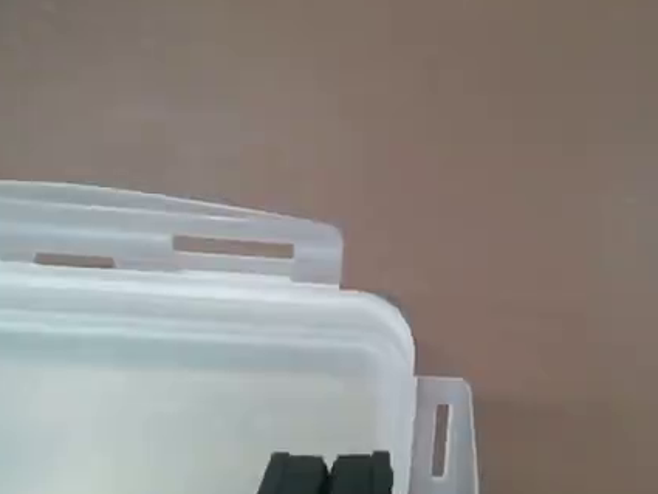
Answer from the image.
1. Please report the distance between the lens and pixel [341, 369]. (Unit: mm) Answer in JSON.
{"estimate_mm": 299}
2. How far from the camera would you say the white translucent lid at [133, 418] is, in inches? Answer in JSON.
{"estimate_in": 11.6}
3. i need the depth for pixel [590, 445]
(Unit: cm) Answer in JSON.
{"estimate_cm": 31.6}
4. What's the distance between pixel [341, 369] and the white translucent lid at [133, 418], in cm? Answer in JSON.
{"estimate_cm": 10.4}
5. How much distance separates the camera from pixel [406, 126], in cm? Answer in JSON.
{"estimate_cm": 31.6}
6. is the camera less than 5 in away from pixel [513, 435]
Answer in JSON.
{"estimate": false}
